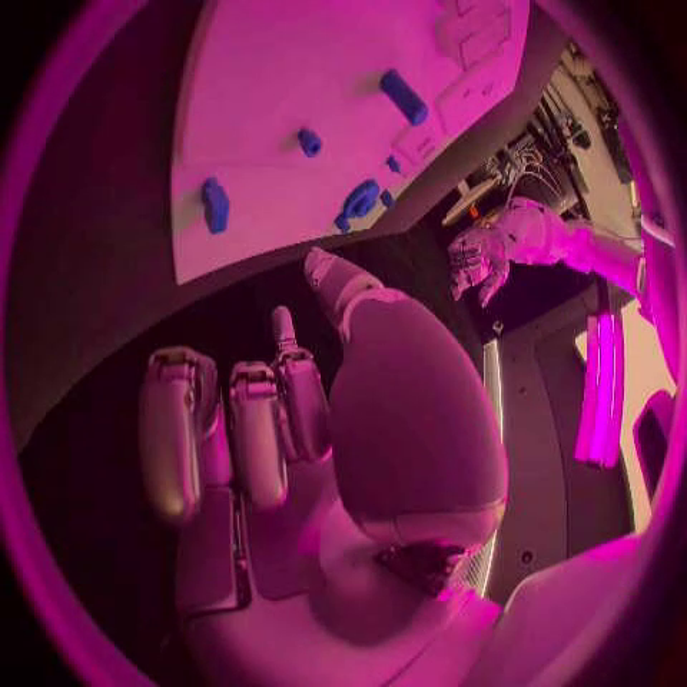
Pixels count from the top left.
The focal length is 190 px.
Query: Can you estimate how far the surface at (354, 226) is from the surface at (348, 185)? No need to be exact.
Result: 14 centimeters
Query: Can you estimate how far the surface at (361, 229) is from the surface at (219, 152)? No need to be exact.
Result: 35 centimeters
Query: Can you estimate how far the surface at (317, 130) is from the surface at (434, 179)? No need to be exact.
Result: 41 centimeters
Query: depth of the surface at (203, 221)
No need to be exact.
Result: 12 centimeters
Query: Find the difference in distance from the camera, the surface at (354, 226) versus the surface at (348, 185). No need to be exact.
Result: 14 centimeters
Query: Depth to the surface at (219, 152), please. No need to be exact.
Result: 7 centimeters
